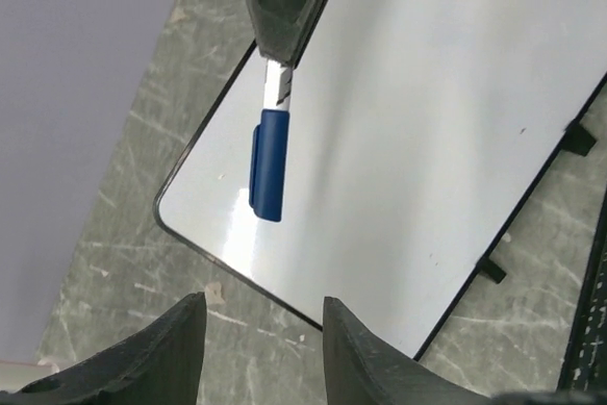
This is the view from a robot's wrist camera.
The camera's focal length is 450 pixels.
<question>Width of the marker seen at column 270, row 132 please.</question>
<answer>~1.2 cm</answer>
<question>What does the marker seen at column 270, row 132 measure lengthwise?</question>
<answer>~5.7 cm</answer>
